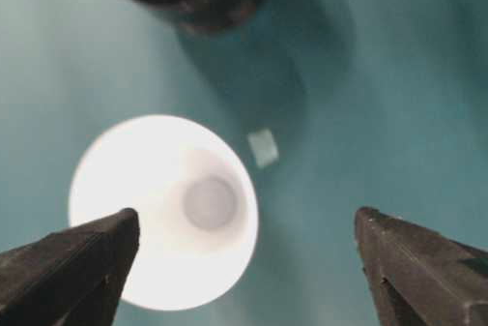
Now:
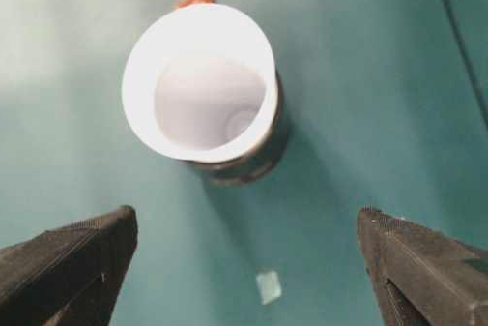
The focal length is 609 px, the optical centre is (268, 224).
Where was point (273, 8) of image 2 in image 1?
out of view
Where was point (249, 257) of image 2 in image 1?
[238, 116]
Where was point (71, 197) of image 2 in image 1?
[26, 64]
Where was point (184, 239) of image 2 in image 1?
[160, 101]
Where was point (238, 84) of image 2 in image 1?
out of view
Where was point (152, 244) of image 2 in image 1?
[125, 110]
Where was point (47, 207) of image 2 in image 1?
[1, 78]
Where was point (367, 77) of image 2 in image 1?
out of view
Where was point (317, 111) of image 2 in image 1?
out of view
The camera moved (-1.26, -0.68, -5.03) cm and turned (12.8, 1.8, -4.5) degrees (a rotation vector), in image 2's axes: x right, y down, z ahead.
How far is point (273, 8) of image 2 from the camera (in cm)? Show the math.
Match in image 1: out of view, so can't triangulate
Depth by eye ≈ 39.2 cm
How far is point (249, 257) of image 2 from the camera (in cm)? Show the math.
Match in image 1: (238, 116)
Lens distortion: small
Without the rotation = (238, 116) rotated by (-12.8, -1.8, 4.5) degrees = (222, 250)
Parallax in x = 222 − 249 = -27 px
Pixels from centre = 222 − 268 = -46 px
Depth = (focal length × move right − pixels from centre × move ahead) ÷ parallax = (609 × (-1.26) − (-46) × (-5.03)) ÷ (-27) = (-767.34 − 231.38) ÷ (-27) = -998.72 ÷ (-27) = 37.0 cm
